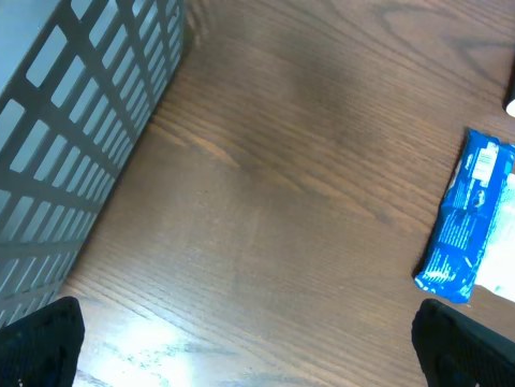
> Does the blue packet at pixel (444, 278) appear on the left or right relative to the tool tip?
right
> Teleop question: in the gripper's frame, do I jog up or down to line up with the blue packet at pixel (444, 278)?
down
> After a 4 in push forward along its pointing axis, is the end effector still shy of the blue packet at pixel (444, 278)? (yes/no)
yes
